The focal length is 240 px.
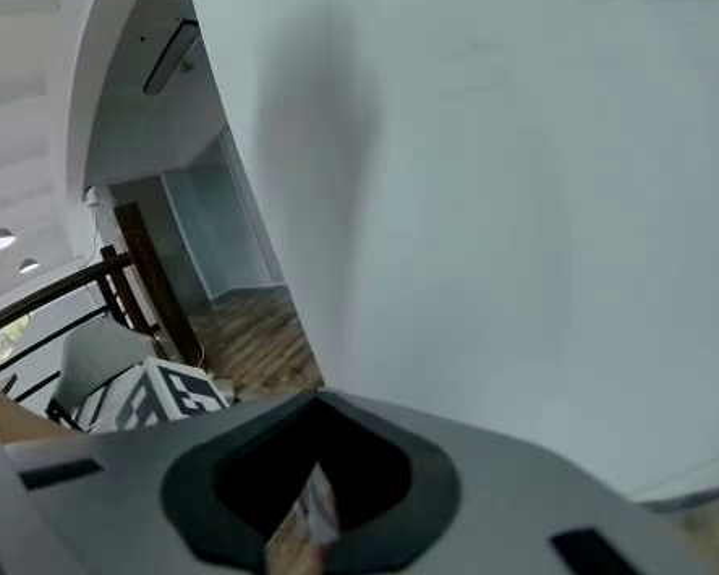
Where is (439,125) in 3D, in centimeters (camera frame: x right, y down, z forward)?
(9.6, -18.1, 24.4)

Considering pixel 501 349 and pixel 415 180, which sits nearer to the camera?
pixel 415 180

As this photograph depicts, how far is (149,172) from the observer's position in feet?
8.626

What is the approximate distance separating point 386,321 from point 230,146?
3.356 meters

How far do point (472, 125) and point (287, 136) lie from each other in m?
0.256

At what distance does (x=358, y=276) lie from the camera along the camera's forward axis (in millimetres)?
382

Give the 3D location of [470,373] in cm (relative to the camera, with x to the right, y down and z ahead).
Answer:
(17.8, 13.6, 37.2)

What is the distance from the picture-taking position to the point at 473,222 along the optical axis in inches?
10.98

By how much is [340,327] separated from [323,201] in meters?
0.229

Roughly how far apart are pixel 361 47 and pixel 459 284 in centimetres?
32.7

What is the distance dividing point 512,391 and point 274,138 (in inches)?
21.59

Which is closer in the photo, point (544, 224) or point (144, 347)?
point (544, 224)

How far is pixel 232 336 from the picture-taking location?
2072 millimetres

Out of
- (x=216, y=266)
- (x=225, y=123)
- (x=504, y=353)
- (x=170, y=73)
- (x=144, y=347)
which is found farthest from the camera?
(x=216, y=266)

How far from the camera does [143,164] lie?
2.522 meters

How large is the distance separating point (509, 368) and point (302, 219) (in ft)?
1.299

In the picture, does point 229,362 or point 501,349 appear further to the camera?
point 229,362

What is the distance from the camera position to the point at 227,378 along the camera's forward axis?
1446 millimetres

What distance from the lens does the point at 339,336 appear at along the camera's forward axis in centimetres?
46.3

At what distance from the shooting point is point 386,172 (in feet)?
0.963

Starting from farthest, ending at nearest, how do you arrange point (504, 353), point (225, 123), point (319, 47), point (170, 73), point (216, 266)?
point (216, 266) > point (225, 123) > point (170, 73) > point (504, 353) > point (319, 47)

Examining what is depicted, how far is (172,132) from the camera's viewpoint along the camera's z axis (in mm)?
2782

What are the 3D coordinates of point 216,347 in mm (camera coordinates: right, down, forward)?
(-1253, 548, 1918)
